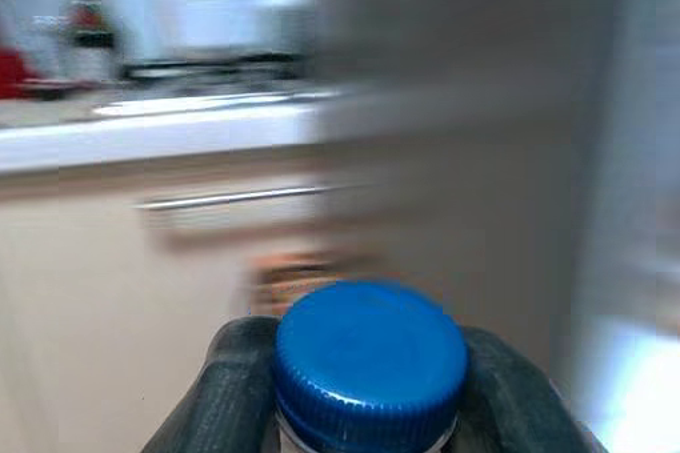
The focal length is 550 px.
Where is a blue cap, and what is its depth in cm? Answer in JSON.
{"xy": [370, 372], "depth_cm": 7.5}
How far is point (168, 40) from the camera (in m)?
0.886
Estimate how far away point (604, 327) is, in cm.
22.6
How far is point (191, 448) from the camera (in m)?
0.062
